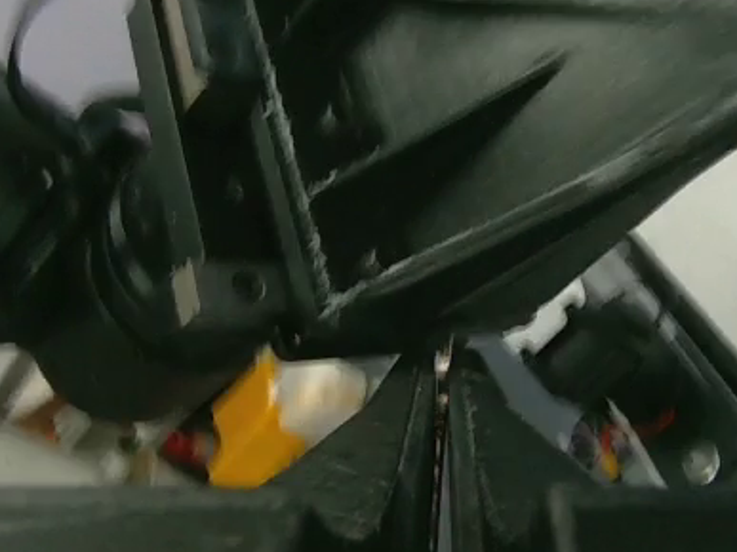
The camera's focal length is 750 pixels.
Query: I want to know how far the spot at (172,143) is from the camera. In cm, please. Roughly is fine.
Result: 14 centimetres.
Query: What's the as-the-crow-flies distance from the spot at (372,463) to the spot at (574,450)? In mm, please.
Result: Best guess: 592 millimetres.
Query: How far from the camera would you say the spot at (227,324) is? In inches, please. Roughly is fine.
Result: The camera is 5 inches from the spot at (227,324).
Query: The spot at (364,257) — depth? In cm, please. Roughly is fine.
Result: Roughly 13 centimetres from the viewpoint.
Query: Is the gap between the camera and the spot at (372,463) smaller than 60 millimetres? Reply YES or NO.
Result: NO
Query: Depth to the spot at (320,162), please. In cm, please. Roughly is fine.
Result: About 13 centimetres from the camera.
